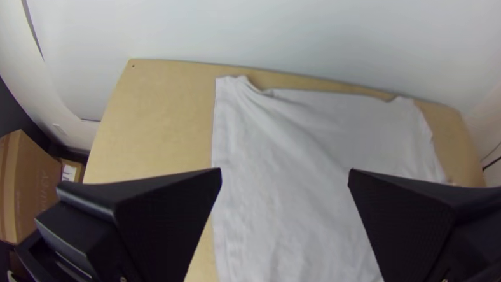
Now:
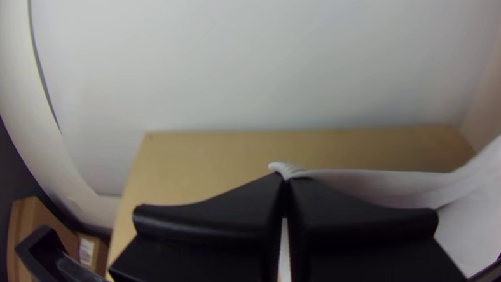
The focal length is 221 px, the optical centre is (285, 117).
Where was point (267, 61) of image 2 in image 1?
out of view
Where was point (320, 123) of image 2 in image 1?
[325, 73]
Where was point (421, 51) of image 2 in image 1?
[455, 31]
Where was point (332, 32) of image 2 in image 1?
out of view
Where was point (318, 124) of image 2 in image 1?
[324, 74]
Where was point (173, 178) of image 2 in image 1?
[150, 118]
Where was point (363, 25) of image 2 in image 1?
out of view
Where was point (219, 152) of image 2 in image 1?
[206, 90]
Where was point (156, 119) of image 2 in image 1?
[141, 46]
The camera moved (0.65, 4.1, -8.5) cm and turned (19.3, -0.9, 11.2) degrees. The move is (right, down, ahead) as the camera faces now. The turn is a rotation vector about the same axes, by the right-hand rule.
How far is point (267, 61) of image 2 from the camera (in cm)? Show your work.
In image 1: out of view, so can't triangulate
Estimated depth ~ 53.5 cm
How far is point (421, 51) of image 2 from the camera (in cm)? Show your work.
In image 1: (455, 31)
Lens distortion: too large to triangulate
Estimated depth ~ 61.8 cm
